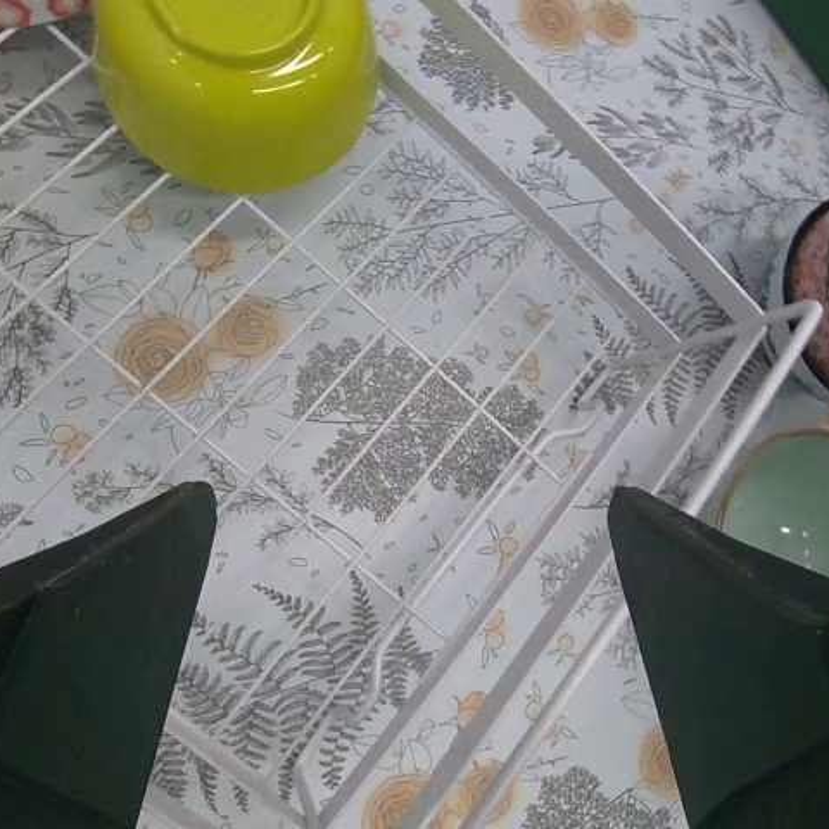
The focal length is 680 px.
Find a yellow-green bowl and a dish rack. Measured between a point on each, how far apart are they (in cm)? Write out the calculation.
Yellow-green bowl: pixel (244, 95), depth ≈ 23.1 cm
Dish rack: pixel (615, 367), depth ≈ 35.9 cm
Gap across the image ≈ 18.5 cm
Depth gap = 35.9 - 23.1 = 12.8 cm
Total distance = sqrt(gap across the image^2 + depth gap^2) = sqrt(18.5^2 + 12.8^2) = 22.5 cm
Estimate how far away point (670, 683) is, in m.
0.116
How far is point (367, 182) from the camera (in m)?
0.339
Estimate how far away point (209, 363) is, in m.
0.307
